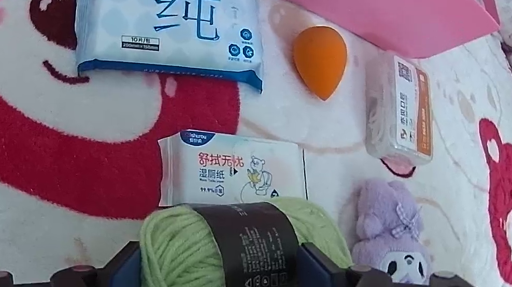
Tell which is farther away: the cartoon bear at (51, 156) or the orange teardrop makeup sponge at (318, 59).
orange teardrop makeup sponge
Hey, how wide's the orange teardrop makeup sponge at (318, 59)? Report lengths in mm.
44
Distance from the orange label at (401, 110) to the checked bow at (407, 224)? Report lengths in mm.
92
